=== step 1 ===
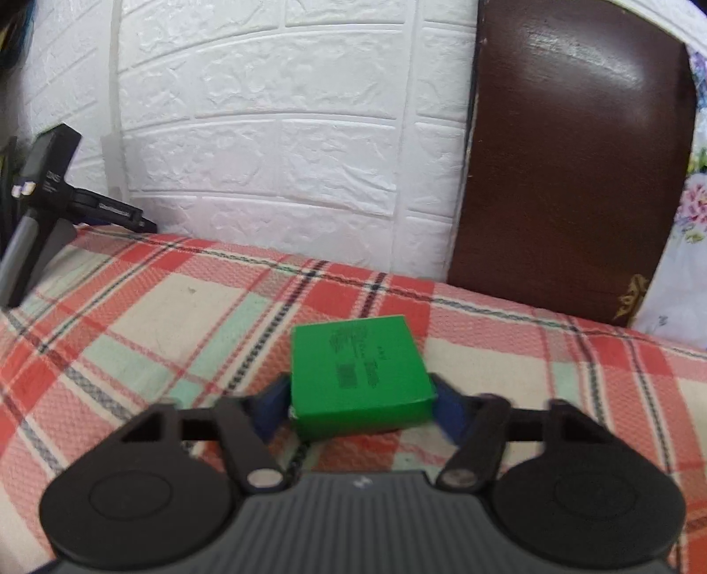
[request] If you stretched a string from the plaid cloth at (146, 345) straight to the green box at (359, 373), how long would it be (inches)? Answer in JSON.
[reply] {"value_in": 5.1}
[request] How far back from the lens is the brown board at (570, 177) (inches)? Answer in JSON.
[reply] {"value_in": 6.9}
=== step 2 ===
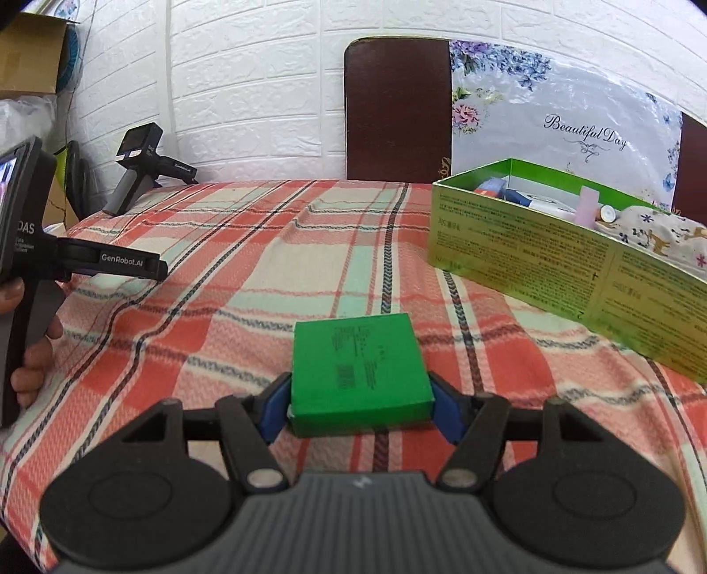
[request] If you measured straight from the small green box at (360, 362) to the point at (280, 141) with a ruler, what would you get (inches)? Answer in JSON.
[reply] {"value_in": 20.4}
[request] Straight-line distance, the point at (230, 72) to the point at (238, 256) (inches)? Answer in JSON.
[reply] {"value_in": 17.1}
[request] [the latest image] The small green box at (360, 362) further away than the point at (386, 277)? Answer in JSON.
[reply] {"value": false}
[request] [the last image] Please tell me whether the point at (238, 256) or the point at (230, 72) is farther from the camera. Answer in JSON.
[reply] {"value": "point at (230, 72)"}
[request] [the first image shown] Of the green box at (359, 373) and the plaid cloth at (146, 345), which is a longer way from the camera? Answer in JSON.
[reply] {"value": "plaid cloth"}
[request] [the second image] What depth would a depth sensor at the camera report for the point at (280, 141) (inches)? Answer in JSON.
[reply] {"value_in": 20.4}
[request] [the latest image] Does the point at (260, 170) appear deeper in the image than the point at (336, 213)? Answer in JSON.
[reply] {"value": true}
